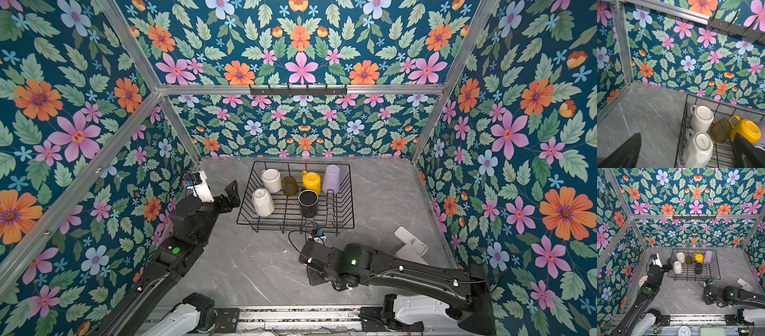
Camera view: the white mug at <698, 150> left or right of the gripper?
right
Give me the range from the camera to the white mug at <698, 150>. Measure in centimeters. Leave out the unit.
25.4
